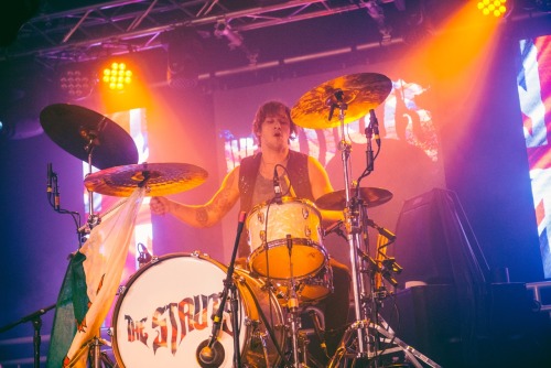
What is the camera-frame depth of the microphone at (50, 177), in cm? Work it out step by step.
Opposite edges: (50, 162), (49, 192)
True span parallel to the image plane ~ 23.9 cm
Span in the image = sqrt((50 - 49)**2 + (192 - 162)**2) = 30 px
Focal length ~ 590 px
Distance = focal length * true span / span in the image = 590 * 23.9 / 30 = 470.0 cm
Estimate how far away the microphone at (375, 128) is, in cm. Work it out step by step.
Opposite edges: (372, 110), (379, 146)
True span parallel to the image plane ~ 27.9 cm
Span in the image = sqrt((379 - 372)**2 + (146 - 110)**2) = 37 px
Distance = focal length * true span / span in the image = 590 * 27.9 / 37 = 444.9 cm
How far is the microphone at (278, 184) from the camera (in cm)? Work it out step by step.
Opposite edges: (276, 164), (278, 203)
True span parallel to the image plane ~ 28.1 cm
Span in the image = sqrt((278 - 276)**2 + (203 - 164)**2) = 39 px
Distance = focal length * true span / span in the image = 590 * 28.1 / 39 = 425.1 cm
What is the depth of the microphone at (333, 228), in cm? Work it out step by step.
Opposite edges: (323, 230), (343, 230)
True span parallel to the image plane ~ 15.5 cm
Span in the image = 343 - 323 = 20 px
Distance = focal length * true span / span in the image = 590 * 15.5 / 20 = 457.2 cm
